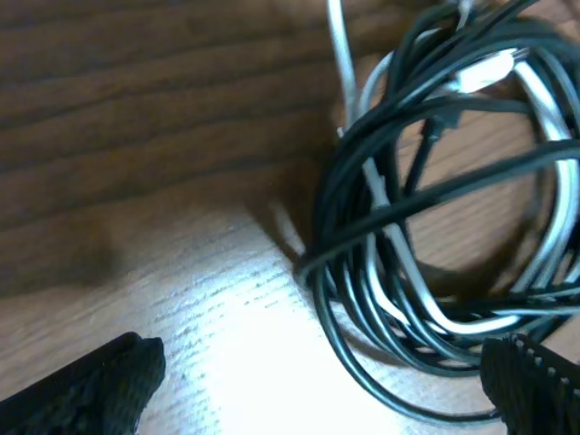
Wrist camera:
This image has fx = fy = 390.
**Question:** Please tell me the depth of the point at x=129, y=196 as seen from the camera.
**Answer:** It's about 4.7 inches away.

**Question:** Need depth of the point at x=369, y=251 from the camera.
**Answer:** Close to 4.5 inches.

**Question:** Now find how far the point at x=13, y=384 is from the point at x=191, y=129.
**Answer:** Roughly 3.5 inches.

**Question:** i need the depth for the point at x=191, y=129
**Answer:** About 4.7 inches.

